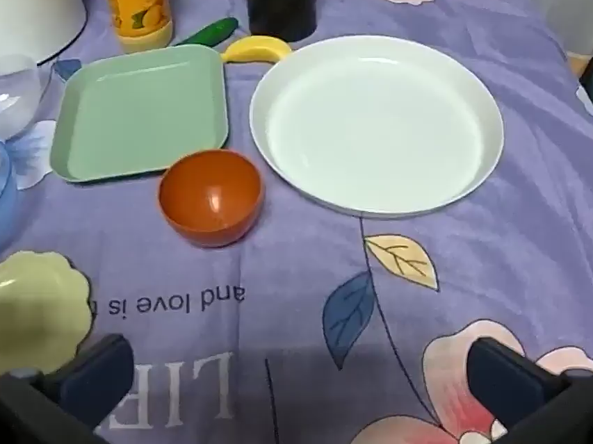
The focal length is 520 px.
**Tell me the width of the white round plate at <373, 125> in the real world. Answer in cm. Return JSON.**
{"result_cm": 19.2}

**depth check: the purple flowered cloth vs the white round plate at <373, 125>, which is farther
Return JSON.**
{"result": "white round plate"}

